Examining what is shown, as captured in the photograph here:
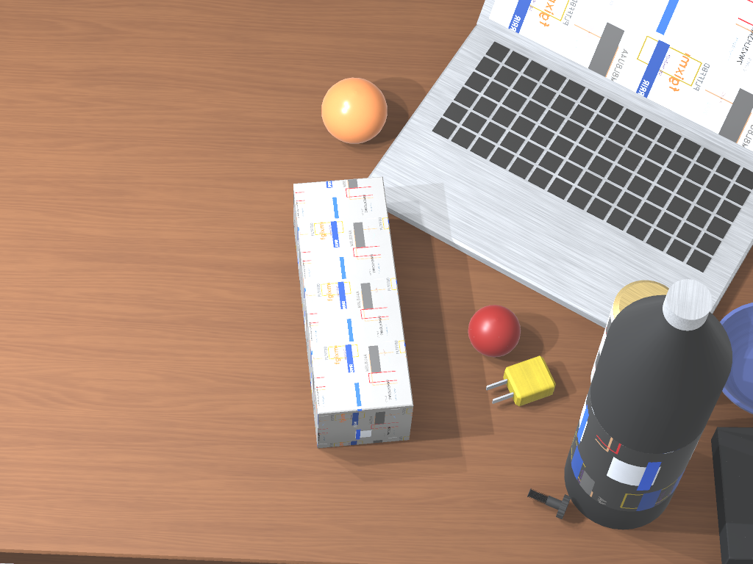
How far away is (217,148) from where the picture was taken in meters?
1.645

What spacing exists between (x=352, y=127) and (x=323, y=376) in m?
0.249

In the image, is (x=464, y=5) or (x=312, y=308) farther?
(x=464, y=5)

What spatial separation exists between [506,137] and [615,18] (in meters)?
0.139

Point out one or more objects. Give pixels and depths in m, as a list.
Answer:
- box [351, 313]: 1.498 m
- plug [526, 382]: 1.530 m

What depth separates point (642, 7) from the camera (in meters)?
1.626

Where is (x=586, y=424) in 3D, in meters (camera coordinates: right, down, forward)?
(0.155, 0.105, 1.399)

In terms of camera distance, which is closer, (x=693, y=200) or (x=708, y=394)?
(x=708, y=394)

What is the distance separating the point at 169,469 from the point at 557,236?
381 mm

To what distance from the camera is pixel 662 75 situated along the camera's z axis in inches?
64.75

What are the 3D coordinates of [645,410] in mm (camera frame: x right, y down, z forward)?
(184, 88, 1299)

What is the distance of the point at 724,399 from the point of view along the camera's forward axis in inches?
61.04

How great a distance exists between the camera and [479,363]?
1558 millimetres

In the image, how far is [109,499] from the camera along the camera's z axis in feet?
4.893

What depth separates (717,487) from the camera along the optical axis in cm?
150.5

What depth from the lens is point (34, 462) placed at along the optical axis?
4.933 ft

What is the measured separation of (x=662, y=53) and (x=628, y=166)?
10.2cm
